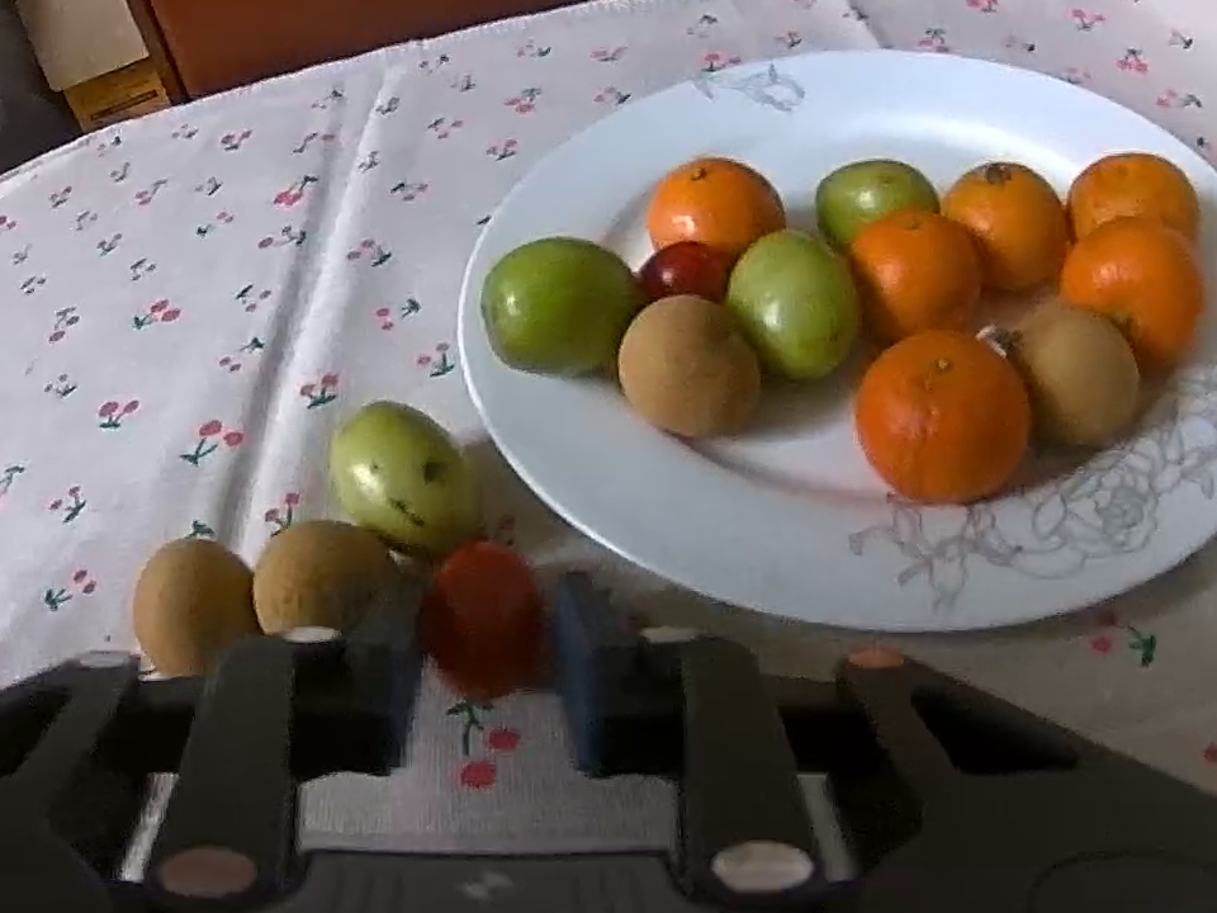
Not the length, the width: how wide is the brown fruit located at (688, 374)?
2.7 centimetres
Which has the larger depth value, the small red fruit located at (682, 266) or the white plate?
the small red fruit
